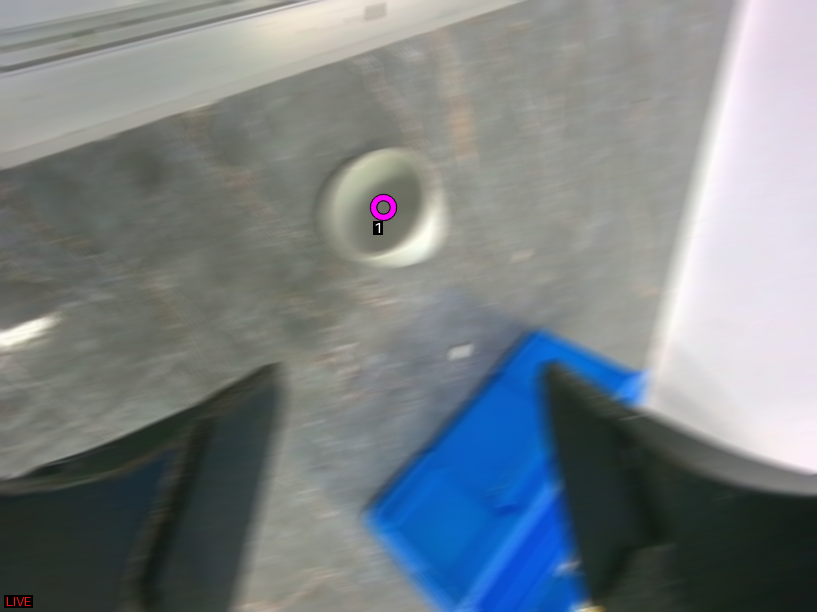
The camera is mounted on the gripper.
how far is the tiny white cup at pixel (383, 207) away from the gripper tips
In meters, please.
roughly 0.082 meters
